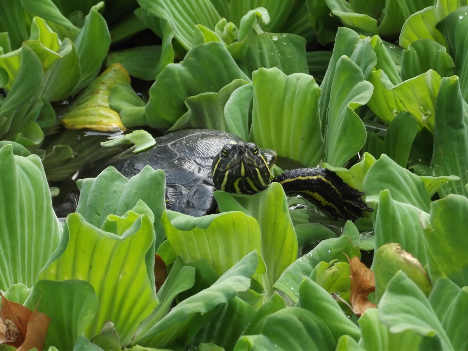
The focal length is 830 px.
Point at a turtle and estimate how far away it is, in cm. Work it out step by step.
Pixel: (231, 174)
Edges: (95, 168), (361, 194)
Apparent size = √((361 − 95)² + (194 − 168)²) = 267 px
Actual size ≈ 18.6 cm
Distance = focal length × actual size ÷ apparent size = 830 × 18.6 ÷ 267 = 57.8 cm
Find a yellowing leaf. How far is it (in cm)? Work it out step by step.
Pixel: (98, 103)
Edges: (80, 128), (122, 66)
Apparent size = √((122 − 80)² + (128 − 66)²) = 75 px
Actual size ≈ 6.4 cm
Distance = focal length × actual size ÷ apparent size = 830 × 6.4 ÷ 75 = 70.8 cm
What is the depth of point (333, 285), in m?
0.437
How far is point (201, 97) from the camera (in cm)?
64.4
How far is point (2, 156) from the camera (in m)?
0.425
